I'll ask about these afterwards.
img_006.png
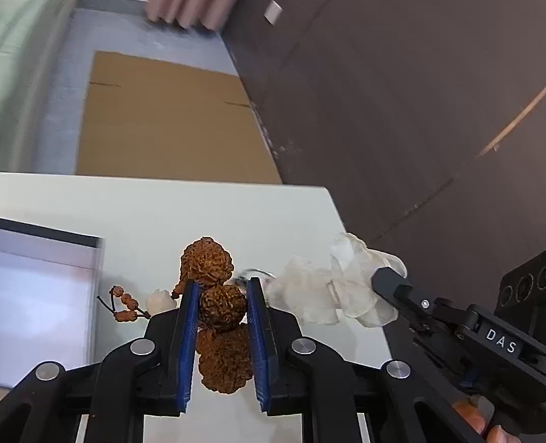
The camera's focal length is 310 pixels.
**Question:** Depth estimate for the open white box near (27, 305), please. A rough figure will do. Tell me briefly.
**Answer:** The camera is separated from the open white box near (27, 305) by 19cm.

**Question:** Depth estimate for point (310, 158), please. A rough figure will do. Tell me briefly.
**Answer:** The depth of point (310, 158) is 102cm.

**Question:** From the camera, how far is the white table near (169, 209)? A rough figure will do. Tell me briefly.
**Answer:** The estimated depth of the white table near (169, 209) from the camera is 31cm.

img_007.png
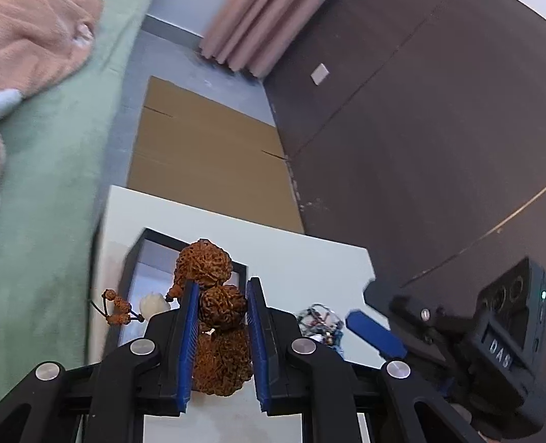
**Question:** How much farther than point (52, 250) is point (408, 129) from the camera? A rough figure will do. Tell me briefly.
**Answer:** Taking point (52, 250) as the reference, point (408, 129) is farther away by 71cm.

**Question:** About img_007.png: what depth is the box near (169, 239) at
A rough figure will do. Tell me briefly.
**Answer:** The box near (169, 239) is at a depth of 26cm.

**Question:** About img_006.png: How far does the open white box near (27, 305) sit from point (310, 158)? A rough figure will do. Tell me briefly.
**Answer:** distance from point (310, 158) to the open white box near (27, 305) is roughly 93cm

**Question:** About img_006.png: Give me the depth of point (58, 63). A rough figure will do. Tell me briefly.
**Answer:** The depth of point (58, 63) is 87cm.

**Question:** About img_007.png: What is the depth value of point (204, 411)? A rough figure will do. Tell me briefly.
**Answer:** Measured from the camera, point (204, 411) is 25cm away.

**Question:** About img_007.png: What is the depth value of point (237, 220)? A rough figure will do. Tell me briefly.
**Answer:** Point (237, 220) is at a depth of 41cm.

